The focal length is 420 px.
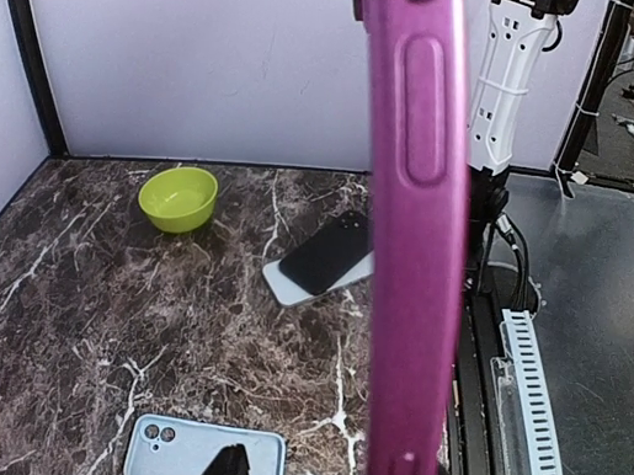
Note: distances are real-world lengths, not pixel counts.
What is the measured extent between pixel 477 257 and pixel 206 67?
523 mm

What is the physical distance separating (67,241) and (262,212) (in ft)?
0.991

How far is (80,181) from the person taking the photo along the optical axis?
658 mm

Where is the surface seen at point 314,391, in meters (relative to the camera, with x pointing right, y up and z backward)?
(-0.002, -0.160, -0.418)

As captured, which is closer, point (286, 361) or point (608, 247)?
point (286, 361)

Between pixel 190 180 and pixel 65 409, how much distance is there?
364mm

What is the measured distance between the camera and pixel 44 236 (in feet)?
1.834

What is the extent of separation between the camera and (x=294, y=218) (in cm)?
60.9

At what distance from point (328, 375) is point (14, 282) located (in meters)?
0.453

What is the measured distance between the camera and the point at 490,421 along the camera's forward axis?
390mm

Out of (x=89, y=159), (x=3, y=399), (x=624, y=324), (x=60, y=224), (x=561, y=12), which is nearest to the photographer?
(x=561, y=12)

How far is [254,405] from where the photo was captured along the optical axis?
0.403 m

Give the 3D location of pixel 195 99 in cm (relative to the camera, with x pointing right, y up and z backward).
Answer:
(-21.6, 24.5, -70.1)

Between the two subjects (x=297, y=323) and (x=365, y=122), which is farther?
(x=365, y=122)

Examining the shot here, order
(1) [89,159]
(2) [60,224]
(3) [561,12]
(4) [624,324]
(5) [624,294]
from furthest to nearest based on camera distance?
(1) [89,159]
(2) [60,224]
(5) [624,294]
(4) [624,324]
(3) [561,12]

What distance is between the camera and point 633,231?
2.039 feet

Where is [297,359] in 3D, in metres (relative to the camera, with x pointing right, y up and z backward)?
(-0.021, -0.132, -0.444)

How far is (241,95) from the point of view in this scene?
69.2cm

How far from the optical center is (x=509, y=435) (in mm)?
376

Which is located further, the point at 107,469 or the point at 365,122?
the point at 365,122

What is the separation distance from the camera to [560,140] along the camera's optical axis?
681 millimetres

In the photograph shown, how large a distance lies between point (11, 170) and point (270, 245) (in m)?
0.531

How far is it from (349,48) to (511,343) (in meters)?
0.490
